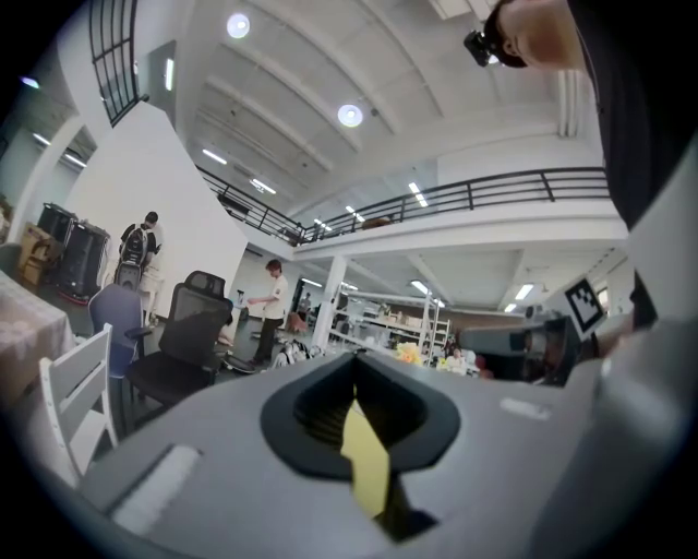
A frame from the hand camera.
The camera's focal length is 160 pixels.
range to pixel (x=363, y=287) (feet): 21.5
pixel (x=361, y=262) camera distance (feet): 15.7
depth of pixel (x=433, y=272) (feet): 13.7
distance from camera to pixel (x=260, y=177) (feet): 19.7
